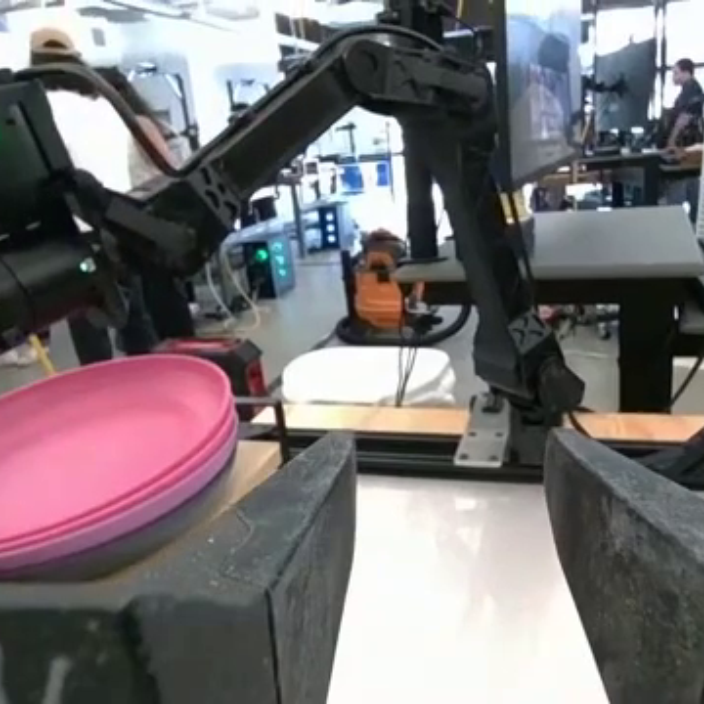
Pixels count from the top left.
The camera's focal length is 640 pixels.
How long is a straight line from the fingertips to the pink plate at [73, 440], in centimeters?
About 36.7 cm
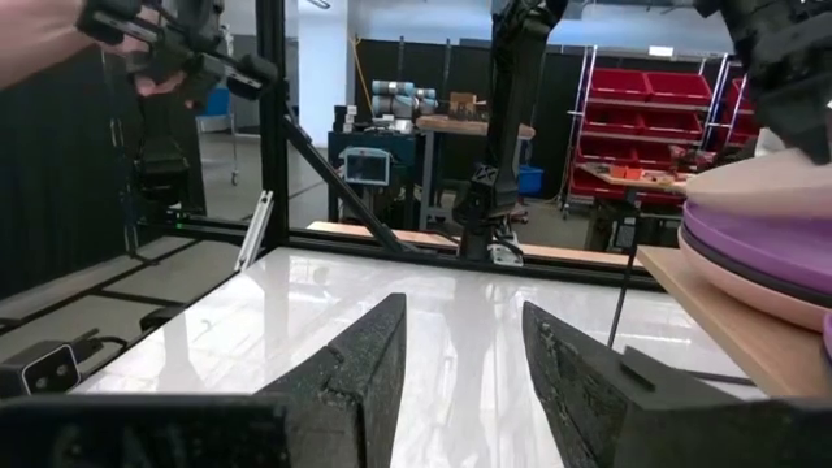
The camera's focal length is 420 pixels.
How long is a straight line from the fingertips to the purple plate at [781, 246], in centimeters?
About 28.6 cm
